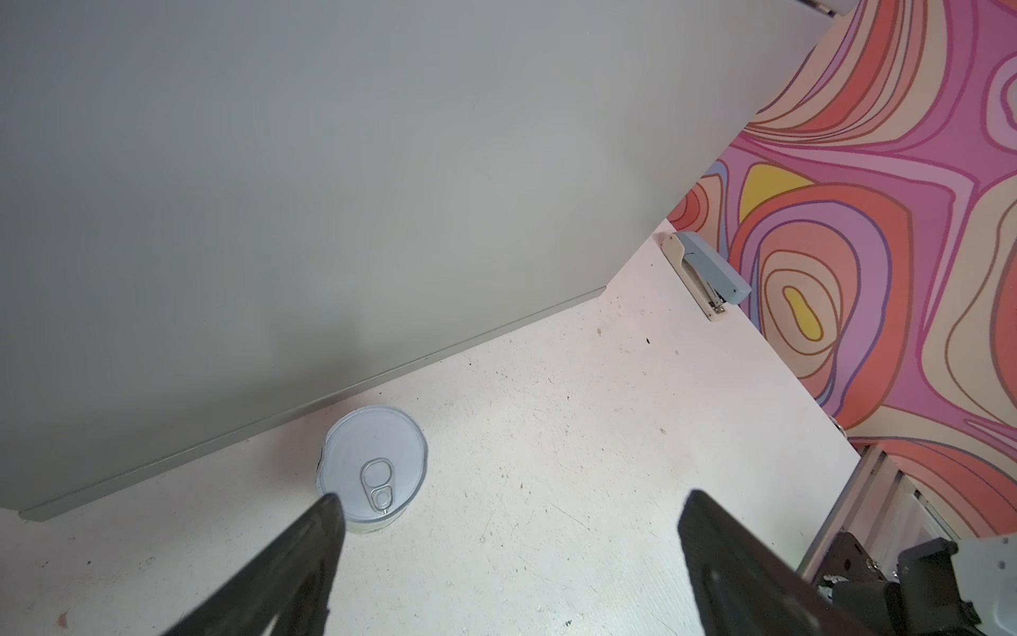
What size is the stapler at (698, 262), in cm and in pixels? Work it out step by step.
Physical size ≈ 13.6 cm
Opposite edges: (675, 233), (729, 302)
Size in the image = √((729 - 675)² + (302 - 233)²) = 88 px
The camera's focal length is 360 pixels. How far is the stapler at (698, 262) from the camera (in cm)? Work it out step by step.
Depth = focal length · physical size / size in the image = 360 · 13.6 / 88 = 55.6 cm
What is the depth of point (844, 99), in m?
0.50
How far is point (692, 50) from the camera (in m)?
0.20
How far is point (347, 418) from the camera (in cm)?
25.9
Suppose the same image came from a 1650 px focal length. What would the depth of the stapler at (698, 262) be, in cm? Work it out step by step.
Depth = focal length · physical size / size in the image = 1650 · 13.6 / 88 = 255.0 cm
